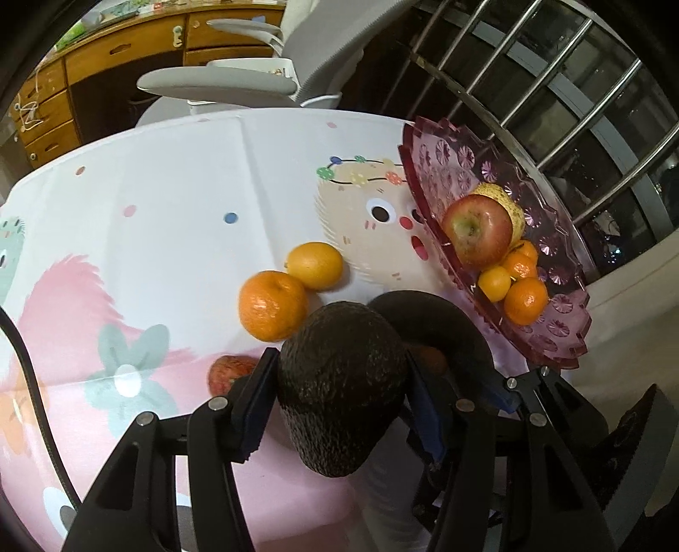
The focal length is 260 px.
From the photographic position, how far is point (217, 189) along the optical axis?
0.606 feet

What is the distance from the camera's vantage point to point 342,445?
84mm

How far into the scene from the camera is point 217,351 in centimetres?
14.2

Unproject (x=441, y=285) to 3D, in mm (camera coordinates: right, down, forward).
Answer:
(90, -2, 217)

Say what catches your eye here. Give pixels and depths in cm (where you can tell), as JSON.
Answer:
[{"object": "dark avocado", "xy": [342, 382], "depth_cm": 8.4}, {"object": "pink glass fruit plate", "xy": [548, 263]}, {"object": "grey office chair", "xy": [238, 81], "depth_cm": 24.4}, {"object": "red apple", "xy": [229, 374]}, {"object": "lemon-like citrus", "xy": [315, 266], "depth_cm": 15.6}]

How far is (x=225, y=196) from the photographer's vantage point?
0.185 meters

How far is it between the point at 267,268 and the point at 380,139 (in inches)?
8.98

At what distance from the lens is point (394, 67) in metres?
0.542

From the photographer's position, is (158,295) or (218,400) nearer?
(218,400)

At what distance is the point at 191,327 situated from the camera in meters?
0.141

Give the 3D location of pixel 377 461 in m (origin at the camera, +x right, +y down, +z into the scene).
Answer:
(0.026, 0.113, 0.143)

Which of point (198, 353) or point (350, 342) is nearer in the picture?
point (350, 342)

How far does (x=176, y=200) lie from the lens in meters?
0.169

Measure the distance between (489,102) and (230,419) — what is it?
63.2 cm

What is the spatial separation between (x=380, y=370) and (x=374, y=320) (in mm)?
21

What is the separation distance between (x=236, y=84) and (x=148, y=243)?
249 mm

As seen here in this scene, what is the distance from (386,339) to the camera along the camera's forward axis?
0.097 m
